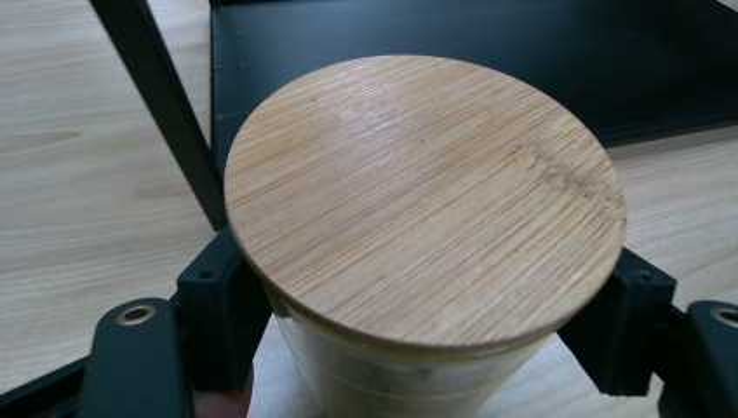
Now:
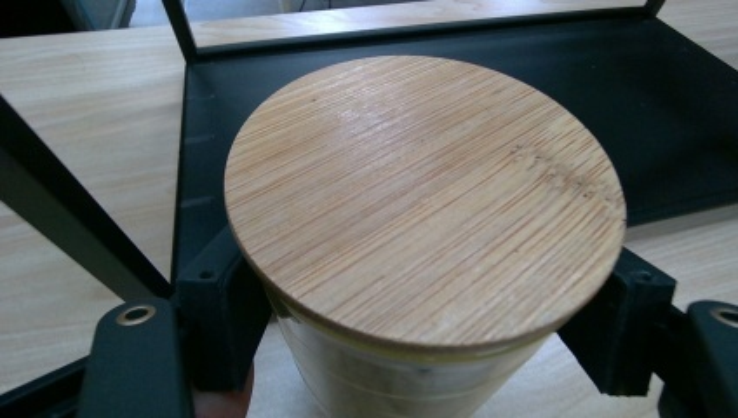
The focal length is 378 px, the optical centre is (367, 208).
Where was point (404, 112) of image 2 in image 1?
moved
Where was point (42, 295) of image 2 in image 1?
[91, 195]
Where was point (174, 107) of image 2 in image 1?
[203, 44]
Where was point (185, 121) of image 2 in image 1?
[214, 53]
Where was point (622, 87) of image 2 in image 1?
[629, 29]
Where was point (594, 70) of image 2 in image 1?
[601, 14]
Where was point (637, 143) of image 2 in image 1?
[644, 74]
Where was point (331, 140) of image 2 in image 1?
moved
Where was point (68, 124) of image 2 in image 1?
[101, 60]
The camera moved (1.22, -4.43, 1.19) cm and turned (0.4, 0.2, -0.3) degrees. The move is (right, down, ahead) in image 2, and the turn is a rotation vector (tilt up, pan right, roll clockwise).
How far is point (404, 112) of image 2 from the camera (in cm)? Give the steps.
Same point in image 1: it moved, so can't triangulate
Depth ≈ 7.8 cm
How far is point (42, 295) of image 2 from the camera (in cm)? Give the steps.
Same point in image 1: (91, 195)
Lens distortion: small
Corrected for the turn = (91, 195) rotated by (-0.4, -0.2, 0.3) degrees = (89, 196)
Disparity in y = 196 - 295 = -99 px
Pixels from centre = 196 - 208 = -12 px
Depth = (focal length × move down - pixels from centre × move ahead) / disparity = (378 × (-4.43) - (-12) × 1.19) / (-99) = (-1674.54 - (-14.28)) / (-99) = -1660.26 / (-99) = 16.8 cm
